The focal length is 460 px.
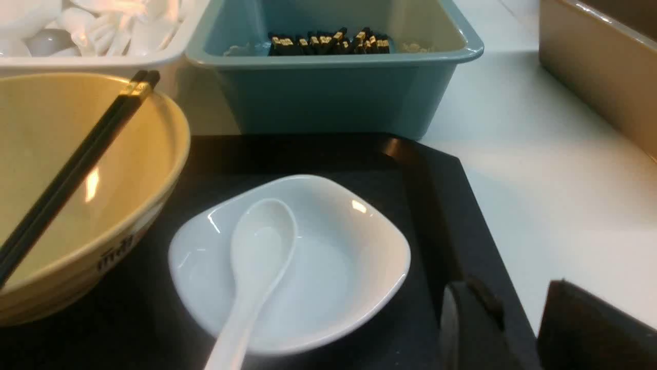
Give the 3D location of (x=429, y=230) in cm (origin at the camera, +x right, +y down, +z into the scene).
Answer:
(6.1, 2.5, 30.8)

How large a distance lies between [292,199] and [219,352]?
4.76 inches

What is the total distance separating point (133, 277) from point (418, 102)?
0.251 metres

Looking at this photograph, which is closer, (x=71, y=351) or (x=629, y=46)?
(x=71, y=351)

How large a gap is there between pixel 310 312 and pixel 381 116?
195 mm

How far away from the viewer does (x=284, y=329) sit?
252 mm

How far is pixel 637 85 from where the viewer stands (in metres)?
0.387

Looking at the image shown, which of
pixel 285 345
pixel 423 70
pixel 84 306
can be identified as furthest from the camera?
pixel 423 70

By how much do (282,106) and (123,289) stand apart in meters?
0.184

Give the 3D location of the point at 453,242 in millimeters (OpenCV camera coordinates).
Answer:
(70, 30, 281)

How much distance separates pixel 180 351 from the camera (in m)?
0.254

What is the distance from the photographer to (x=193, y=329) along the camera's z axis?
26.5 centimetres

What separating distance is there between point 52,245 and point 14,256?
4.77 inches

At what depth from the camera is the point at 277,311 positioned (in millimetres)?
265

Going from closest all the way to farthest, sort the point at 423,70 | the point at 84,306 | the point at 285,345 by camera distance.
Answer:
the point at 285,345, the point at 84,306, the point at 423,70

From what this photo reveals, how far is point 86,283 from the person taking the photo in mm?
232

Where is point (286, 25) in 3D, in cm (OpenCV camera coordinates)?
(-6.7, -21.7, 60.6)

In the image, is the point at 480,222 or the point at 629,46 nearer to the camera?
the point at 480,222

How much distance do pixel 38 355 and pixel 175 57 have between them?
226 mm

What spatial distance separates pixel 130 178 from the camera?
0.310 m

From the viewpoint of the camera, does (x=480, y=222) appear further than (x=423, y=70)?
No

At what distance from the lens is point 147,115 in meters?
0.305

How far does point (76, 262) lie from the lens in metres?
0.204
